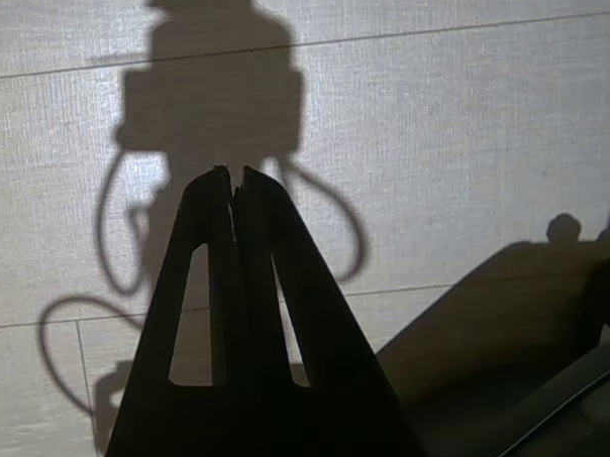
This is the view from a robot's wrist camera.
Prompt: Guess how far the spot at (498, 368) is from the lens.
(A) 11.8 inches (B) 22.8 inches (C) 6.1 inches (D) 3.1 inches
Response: B

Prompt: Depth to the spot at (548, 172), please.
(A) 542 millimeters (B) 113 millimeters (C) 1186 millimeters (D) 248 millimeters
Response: A

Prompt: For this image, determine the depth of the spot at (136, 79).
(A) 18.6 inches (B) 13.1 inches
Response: A

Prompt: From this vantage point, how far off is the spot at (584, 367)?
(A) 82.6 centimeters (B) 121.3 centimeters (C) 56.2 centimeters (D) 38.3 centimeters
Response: D

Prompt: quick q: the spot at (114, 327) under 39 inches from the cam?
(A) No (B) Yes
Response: B

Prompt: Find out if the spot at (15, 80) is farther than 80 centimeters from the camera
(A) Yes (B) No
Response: B

